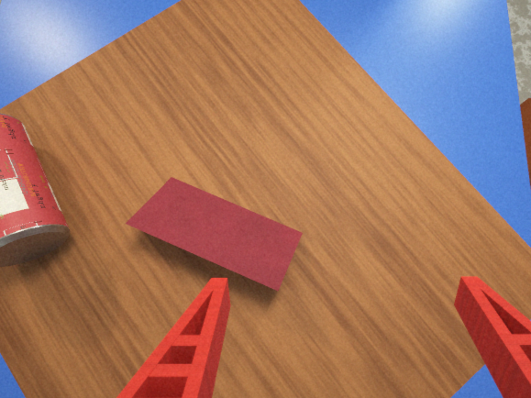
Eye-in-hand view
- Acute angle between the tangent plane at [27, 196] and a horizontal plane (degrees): 50
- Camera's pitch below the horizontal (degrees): 76
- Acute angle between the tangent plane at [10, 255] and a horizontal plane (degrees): 90
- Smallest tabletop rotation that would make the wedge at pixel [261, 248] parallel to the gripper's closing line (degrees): 23
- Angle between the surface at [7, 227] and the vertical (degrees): 74
